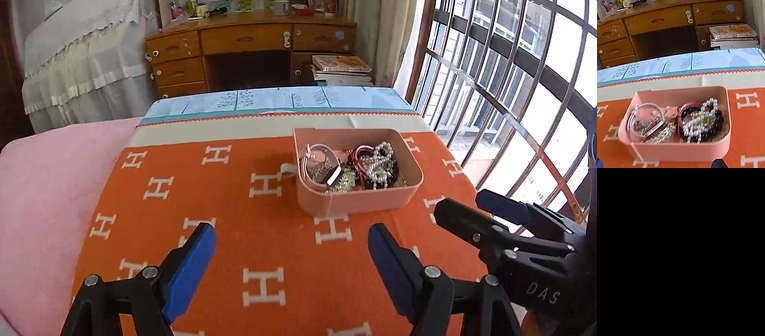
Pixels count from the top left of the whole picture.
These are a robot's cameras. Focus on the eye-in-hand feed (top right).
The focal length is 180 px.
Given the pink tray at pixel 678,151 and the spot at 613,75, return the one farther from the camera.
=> the spot at 613,75
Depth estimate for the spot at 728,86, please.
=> around 38.2 centimetres
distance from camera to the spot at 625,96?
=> around 43.1 centimetres
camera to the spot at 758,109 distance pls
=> around 31.2 centimetres
